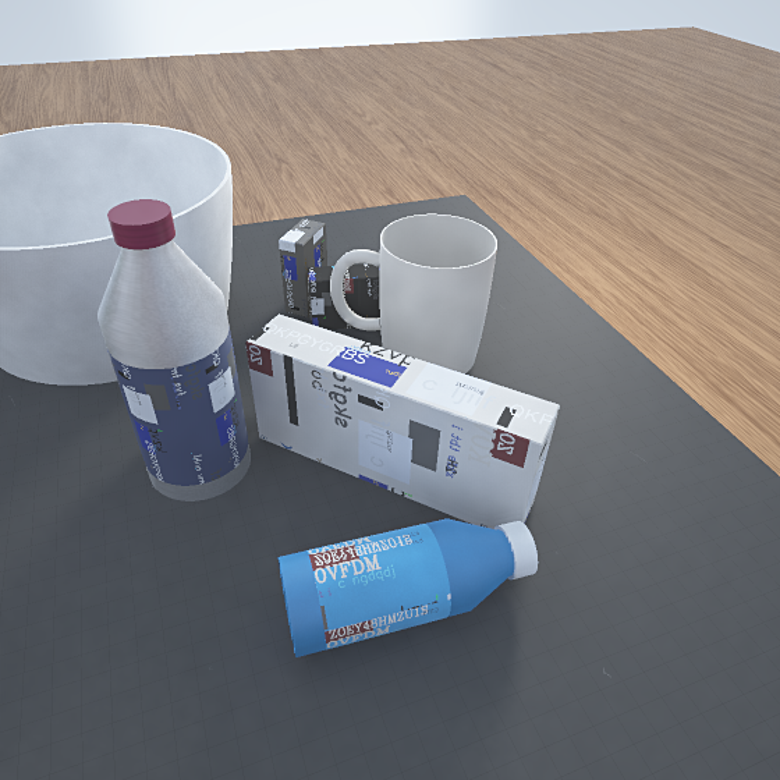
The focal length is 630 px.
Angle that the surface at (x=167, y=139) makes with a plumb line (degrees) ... 4
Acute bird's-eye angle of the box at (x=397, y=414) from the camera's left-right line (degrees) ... 27
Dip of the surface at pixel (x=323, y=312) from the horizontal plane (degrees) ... 90
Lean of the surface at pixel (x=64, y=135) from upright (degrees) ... 3
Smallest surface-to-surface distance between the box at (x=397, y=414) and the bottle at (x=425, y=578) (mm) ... 9
